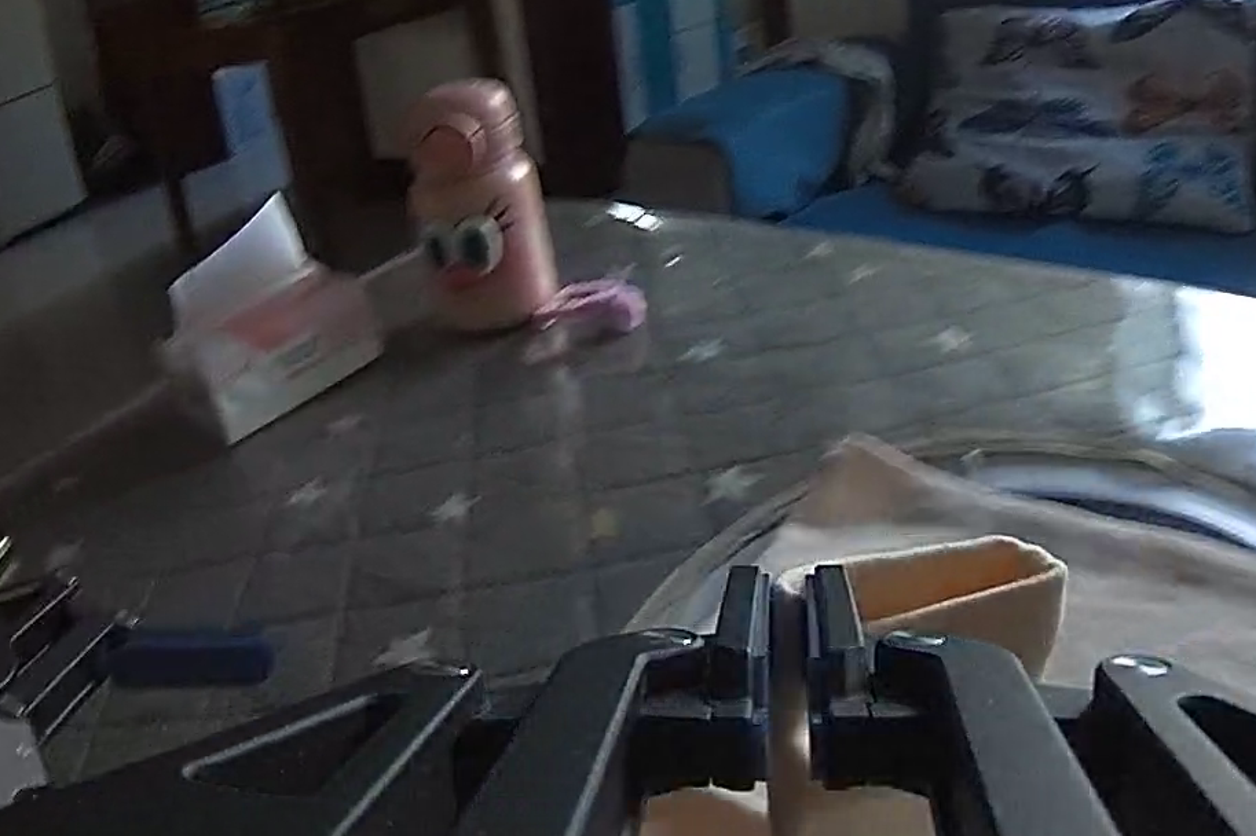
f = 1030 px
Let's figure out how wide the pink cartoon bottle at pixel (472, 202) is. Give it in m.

0.084 meters

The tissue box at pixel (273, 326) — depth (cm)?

55.1 centimeters

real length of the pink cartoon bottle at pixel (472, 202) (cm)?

15.8 centimeters

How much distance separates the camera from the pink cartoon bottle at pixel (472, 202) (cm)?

60.4 centimeters

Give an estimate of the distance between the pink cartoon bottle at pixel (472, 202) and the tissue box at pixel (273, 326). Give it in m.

0.144 meters

